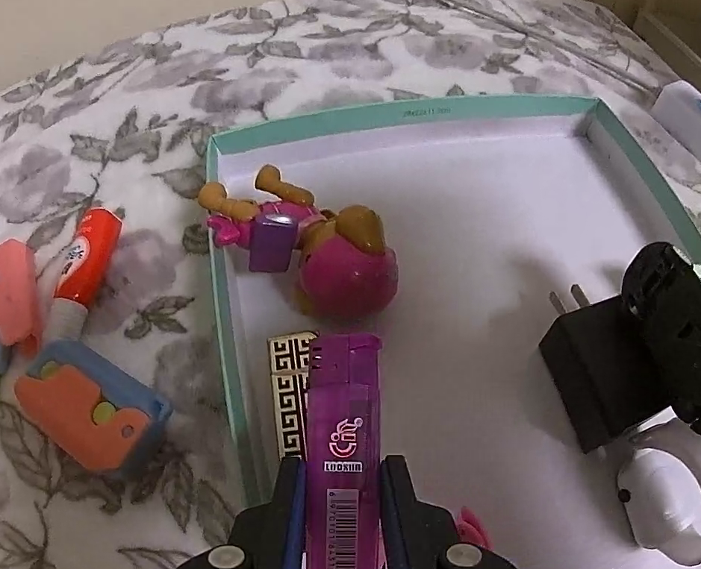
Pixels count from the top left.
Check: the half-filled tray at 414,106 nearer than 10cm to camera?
no
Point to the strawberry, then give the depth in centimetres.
There isn't a strawberry in this view.
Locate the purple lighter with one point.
343,482
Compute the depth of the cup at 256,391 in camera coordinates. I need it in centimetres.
I can't see the cup here.
